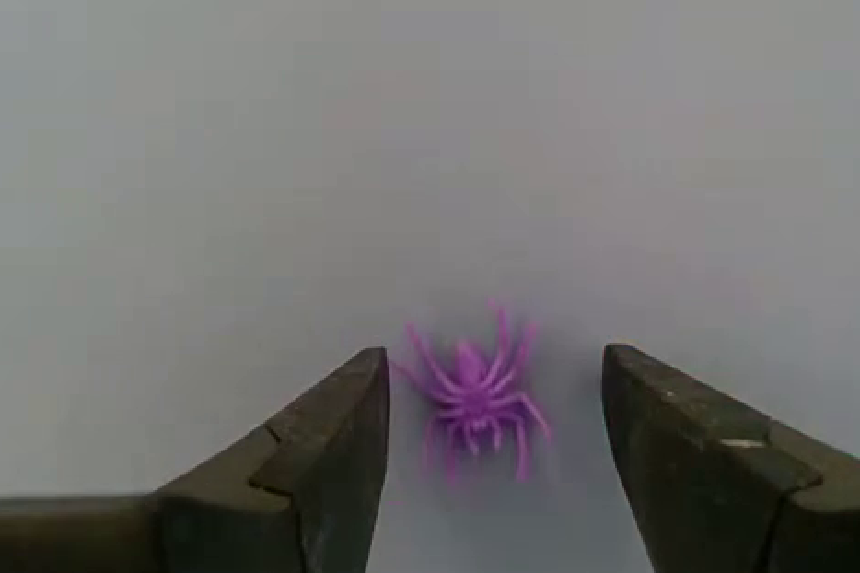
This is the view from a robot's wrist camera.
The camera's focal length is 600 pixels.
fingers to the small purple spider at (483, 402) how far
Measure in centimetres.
It's 0.6 centimetres.
